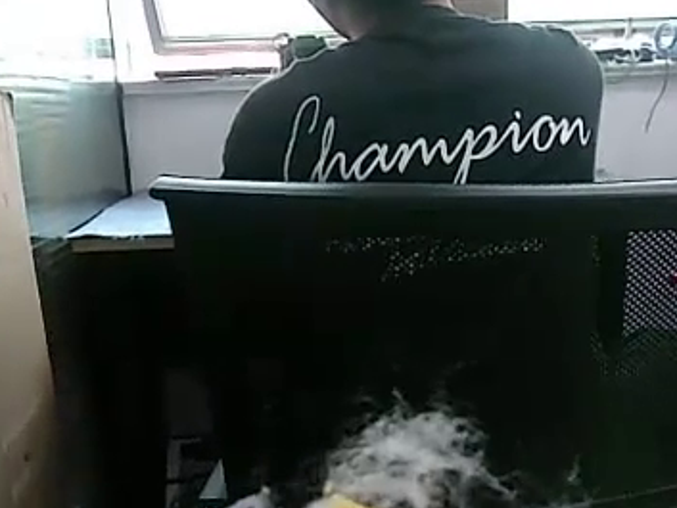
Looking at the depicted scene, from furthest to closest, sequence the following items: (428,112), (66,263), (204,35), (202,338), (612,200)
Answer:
(204,35) → (66,263) → (428,112) → (202,338) → (612,200)

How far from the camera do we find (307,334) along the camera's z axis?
1.861 feet

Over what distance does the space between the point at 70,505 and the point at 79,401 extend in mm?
190

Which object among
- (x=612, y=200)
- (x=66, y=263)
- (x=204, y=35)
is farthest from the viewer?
(x=204, y=35)

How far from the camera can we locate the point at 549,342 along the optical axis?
559mm

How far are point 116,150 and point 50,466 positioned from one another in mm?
866

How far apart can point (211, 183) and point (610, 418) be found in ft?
1.055

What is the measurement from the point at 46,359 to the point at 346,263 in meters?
1.003

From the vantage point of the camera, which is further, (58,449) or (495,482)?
(58,449)

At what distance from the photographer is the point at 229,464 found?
663mm

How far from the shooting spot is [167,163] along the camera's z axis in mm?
2083

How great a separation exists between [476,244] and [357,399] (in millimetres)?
147

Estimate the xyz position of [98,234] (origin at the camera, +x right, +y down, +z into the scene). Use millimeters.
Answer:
(-439, -34, 1598)

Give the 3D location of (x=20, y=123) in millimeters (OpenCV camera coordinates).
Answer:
(-519, -211, 1445)

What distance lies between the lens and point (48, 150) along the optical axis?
1.571m

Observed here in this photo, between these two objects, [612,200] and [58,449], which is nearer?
[612,200]

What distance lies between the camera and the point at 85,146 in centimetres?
179.0

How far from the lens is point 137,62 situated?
7.159 ft

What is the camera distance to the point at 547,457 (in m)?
0.610

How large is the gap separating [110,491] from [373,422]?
47.23 inches

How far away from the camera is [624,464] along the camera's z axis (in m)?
0.628

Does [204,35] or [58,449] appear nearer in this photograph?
[58,449]

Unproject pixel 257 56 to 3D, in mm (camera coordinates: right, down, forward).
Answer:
(-204, -497, 2249)
